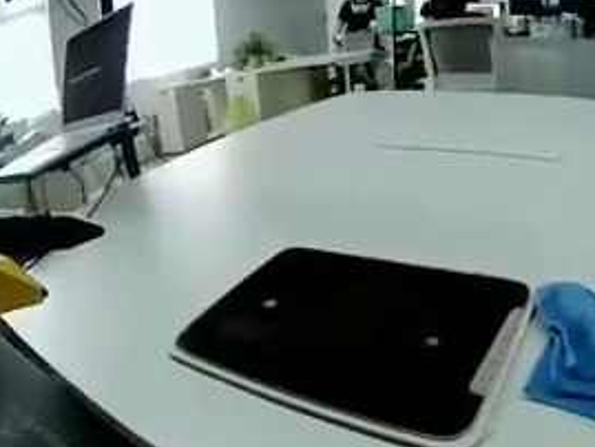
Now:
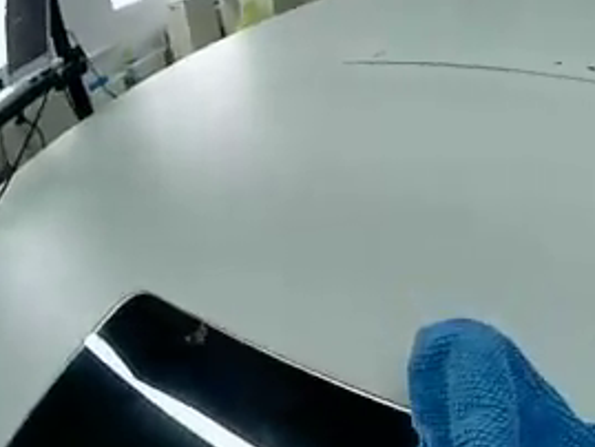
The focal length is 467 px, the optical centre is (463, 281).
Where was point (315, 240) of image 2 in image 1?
[399, 226]
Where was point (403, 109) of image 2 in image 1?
[429, 173]
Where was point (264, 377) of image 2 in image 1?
[393, 268]
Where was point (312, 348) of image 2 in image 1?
[414, 260]
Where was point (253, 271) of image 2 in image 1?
[368, 238]
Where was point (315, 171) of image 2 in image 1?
[386, 201]
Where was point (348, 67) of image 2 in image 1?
[380, 149]
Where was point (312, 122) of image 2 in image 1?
[371, 179]
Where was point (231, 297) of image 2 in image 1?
[358, 247]
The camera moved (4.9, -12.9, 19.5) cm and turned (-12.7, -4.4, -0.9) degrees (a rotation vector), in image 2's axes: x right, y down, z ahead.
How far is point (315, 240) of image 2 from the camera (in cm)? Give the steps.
In image 1: (399, 226)
Lens distortion: too large to triangulate
Depth ~ 22.8 cm
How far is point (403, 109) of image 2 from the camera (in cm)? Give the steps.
In image 1: (429, 173)
Lens distortion: too large to triangulate
Depth ~ 34.4 cm
